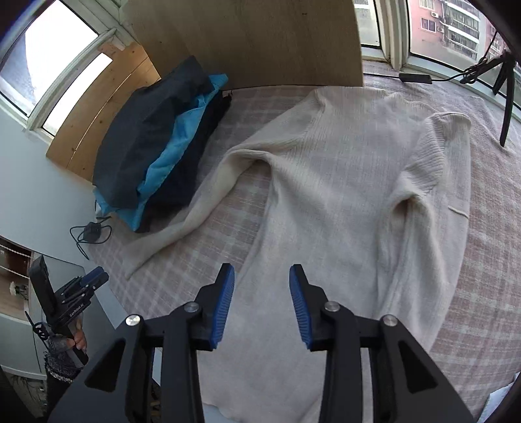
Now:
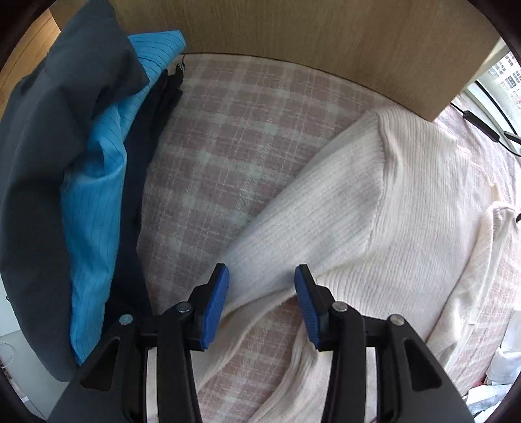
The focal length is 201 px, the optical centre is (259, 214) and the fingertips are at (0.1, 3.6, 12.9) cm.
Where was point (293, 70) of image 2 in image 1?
[280, 87]
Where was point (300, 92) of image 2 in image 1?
[283, 95]
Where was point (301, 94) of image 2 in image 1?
[283, 96]
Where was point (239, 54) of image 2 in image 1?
[255, 86]
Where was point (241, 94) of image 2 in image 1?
[255, 102]
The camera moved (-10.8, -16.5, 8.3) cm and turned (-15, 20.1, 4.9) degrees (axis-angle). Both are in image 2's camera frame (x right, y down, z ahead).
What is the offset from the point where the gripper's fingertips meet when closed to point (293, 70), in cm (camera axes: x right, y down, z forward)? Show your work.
In image 1: (280, 87)
Lens distortion: noticeable, but triangulation still works here
With the camera's turn undone = (280, 87) rotated by (15, -20.1, -4.9) degrees = (187, -10)
Shift in x = 187 - 293 = -106 px
Pixels from centre = 187 - 259 = -72 px
Depth = (focal length * move right - pixels from centre * move ahead) / shift = (201 * (-10.8) - (-72) * 8.3) / (-106) = (-2170.8 - (-597.6)) / (-106) = -1573.2 / (-106) = 14.8 cm
Right of the camera ≈ 3.1 cm
Down from the camera ≈ -13.3 cm
From the fingertips = (right, down, depth) - fingertips = (3.1, -13.3, 14.8) - (0.1, 3.6, 12.9) = (3.0, -16.9, 1.9) cm
If I closed now, would that point be between the fingertips? no
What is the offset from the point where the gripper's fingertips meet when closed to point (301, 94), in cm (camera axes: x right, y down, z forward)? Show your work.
In image 1: (283, 96)
Lens distortion: noticeable, but triangulation still works here
With the camera's turn undone = (283, 96) rotated by (15, -20.1, -4.9) degrees = (192, 5)
Shift in x = 192 - 301 = -109 px
Pixels from centre = 192 - 259 = -67 px
Depth = (focal length * move right - pixels from centre * move ahead) / shift = (201 * (-10.8) - (-67) * 8.3) / (-109) = (-2170.8 - (-556.1)) / (-109) = -1614.7 / (-109) = 14.8 cm
Right of the camera ≈ 3.6 cm
Down from the camera ≈ -10.4 cm
From the fingertips = (right, down, depth) - fingertips = (3.6, -10.4, 14.8) - (0.1, 3.6, 12.9) = (3.5, -14.0, 1.9) cm
If I closed now, would that point be between the fingertips? no
